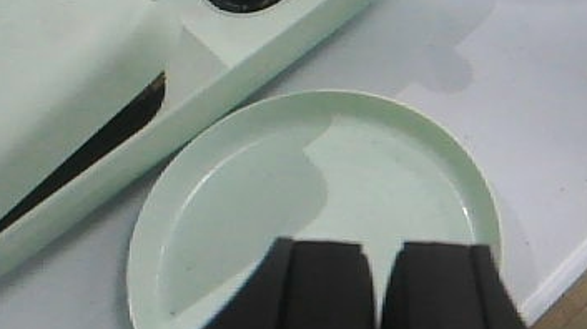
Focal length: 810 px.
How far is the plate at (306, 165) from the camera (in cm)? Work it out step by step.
Physical size ≈ 17.6 cm
Opposite edges: (131, 253), (470, 159)
Size in pixels = √((470 − 131)² + (253 − 159)²) = 352 px
Depth = focal length × physical size ÷ size in pixels = 810 × 17.6 ÷ 352 = 40.5 cm
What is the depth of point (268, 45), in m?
0.424
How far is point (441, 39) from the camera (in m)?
0.492
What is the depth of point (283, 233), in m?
0.419
